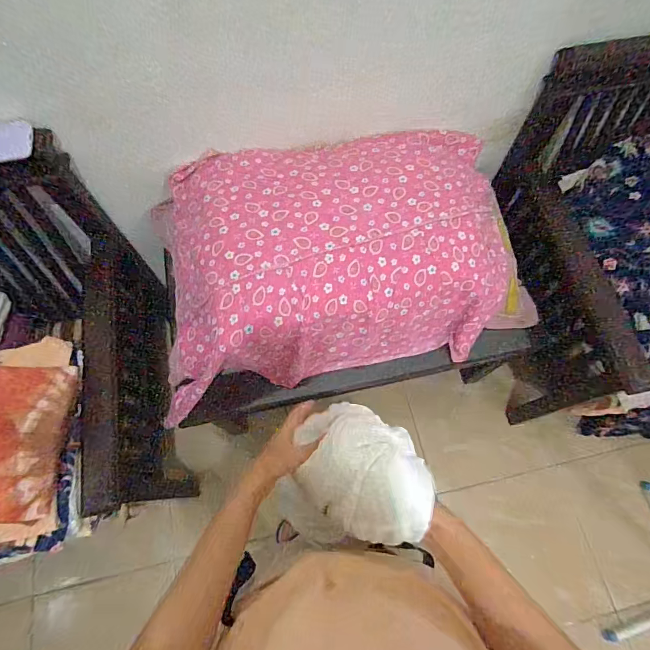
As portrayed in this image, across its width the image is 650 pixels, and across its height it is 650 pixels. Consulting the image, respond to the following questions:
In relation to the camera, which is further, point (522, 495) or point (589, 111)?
point (522, 495)

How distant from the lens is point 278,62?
1.02 m

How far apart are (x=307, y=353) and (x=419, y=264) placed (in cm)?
29.0

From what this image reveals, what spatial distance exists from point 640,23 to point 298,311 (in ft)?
3.05

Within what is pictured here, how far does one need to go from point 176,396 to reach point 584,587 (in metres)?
1.26

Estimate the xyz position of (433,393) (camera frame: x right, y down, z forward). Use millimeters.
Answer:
(342, 214, 1283)

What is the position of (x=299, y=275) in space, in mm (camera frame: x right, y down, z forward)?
(-46, -91, 744)

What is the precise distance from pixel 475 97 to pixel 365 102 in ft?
0.91

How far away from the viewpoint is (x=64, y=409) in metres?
0.71

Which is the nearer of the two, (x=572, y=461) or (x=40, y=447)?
(x=40, y=447)

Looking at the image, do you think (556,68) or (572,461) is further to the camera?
(572,461)

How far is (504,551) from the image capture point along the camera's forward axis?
128.7cm

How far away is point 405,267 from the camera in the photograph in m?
0.78

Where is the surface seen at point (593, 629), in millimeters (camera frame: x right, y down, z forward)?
(743, 842, 1127)

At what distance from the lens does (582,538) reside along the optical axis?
120.6 centimetres

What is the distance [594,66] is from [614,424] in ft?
3.02

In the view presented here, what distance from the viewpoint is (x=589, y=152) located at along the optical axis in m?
0.98

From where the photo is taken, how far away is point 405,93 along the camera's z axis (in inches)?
41.56

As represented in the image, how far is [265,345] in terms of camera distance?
0.78m

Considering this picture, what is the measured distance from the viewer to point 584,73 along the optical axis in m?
0.93

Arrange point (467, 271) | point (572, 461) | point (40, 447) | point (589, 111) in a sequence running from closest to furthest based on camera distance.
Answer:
point (40, 447) → point (467, 271) → point (589, 111) → point (572, 461)

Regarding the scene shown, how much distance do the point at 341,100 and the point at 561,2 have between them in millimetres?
517

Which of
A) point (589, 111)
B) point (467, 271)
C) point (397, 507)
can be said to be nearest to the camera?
point (397, 507)
